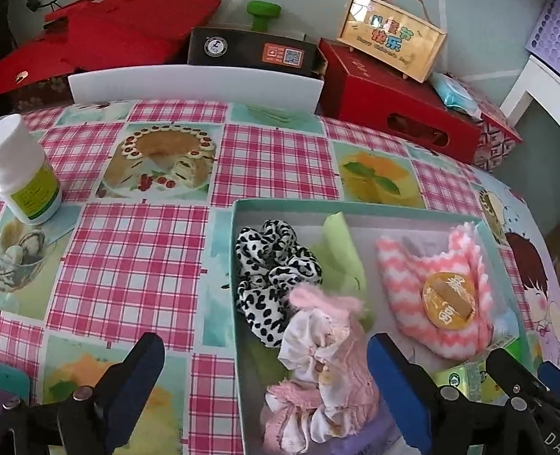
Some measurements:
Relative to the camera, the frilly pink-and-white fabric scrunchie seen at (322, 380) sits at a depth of 4.7 inches.
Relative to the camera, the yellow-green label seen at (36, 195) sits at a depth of 6.6 inches.
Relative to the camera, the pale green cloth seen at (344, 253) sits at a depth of 8.1 inches.
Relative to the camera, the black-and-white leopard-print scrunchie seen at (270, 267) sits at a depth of 7.3 inches.
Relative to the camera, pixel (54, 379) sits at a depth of 4.9 inches.
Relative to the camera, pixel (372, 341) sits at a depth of 4.0 inches.
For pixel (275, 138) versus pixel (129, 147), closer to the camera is pixel (129, 147).
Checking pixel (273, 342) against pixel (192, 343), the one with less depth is pixel (273, 342).
